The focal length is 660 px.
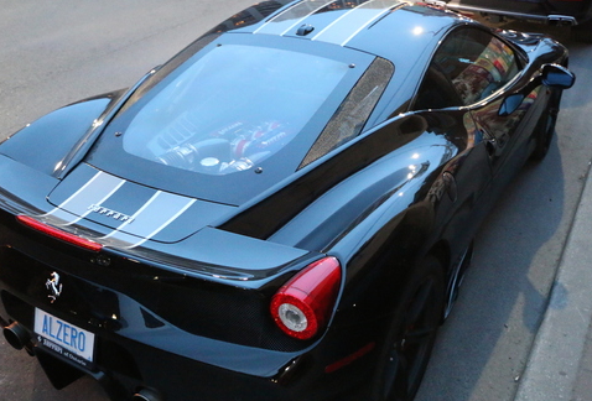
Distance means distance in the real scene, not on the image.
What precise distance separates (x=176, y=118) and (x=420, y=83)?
113cm

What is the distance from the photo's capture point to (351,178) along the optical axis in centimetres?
259

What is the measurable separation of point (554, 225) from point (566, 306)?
90 cm

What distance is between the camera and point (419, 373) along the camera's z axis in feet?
9.34

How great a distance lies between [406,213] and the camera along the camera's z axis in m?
2.54

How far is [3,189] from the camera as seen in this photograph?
2537 millimetres

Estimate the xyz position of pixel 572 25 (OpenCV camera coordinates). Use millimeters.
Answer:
(2911, -1841, 7080)

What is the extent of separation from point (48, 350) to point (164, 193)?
71cm

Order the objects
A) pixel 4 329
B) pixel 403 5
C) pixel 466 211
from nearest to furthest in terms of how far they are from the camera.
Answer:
pixel 4 329, pixel 466 211, pixel 403 5

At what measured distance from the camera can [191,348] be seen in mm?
2081

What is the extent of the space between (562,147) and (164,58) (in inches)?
164

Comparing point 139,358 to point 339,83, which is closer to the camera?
point 139,358

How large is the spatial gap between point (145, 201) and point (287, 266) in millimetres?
656

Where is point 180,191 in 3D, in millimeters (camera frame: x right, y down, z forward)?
(-434, -34, 2482)

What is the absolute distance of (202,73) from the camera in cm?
320

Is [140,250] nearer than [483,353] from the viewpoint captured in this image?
Yes

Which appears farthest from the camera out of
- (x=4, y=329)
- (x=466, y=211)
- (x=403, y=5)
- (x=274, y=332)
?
(x=403, y=5)

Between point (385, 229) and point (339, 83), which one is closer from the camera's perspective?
point (385, 229)

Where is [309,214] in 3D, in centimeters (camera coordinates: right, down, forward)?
(5, 5, 237)

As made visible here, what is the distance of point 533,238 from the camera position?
416 centimetres

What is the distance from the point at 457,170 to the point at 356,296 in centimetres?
107

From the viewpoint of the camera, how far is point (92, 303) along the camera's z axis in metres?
2.18

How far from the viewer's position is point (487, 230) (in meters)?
4.20
